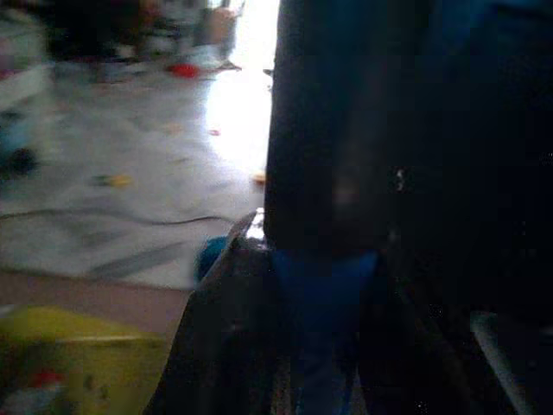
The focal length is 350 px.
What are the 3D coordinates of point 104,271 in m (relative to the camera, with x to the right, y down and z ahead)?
(-0.506, 0.198, 1.027)

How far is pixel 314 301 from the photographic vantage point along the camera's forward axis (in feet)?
0.22

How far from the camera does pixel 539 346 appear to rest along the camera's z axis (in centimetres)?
69.6

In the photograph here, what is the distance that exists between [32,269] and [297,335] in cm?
113.1

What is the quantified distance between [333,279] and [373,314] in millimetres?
10

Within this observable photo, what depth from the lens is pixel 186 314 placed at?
0.207 ft

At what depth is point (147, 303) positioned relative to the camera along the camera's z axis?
0.97m

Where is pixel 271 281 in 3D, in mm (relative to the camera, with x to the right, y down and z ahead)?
(-1, 15, 66)

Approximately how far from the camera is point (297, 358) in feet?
0.24

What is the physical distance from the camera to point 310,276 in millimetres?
65

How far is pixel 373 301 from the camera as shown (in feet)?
0.22

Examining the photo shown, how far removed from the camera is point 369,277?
0.07m

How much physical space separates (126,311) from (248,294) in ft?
3.27

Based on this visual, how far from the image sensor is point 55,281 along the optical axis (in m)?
0.95

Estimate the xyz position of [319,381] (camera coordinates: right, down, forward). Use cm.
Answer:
(0.9, 3.9, 7.7)
